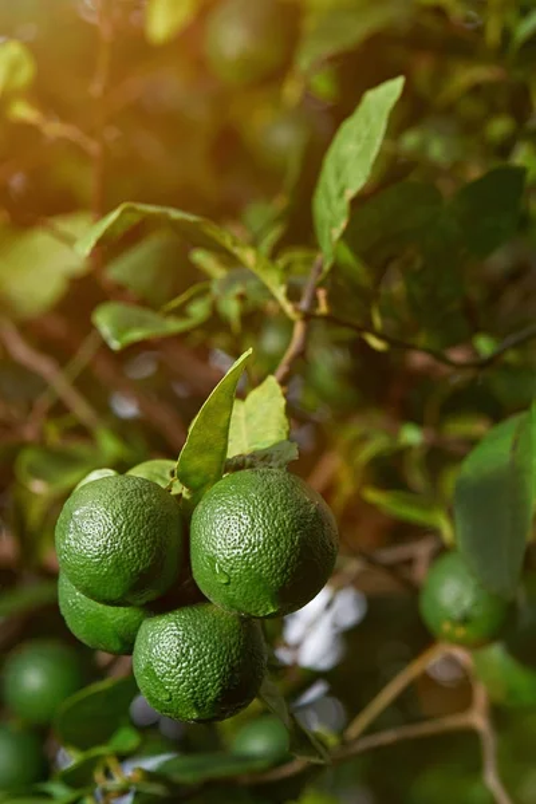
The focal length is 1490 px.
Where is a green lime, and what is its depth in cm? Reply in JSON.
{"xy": [261, 543], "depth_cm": 47.2}
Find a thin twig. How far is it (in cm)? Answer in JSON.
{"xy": [373, 744], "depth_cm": 65.8}
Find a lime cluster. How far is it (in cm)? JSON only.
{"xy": [228, 571], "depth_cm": 47.3}
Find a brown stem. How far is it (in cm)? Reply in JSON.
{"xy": [300, 323], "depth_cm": 55.4}
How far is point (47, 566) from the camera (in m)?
0.782
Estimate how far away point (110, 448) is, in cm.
73.0
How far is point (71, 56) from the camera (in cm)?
89.1
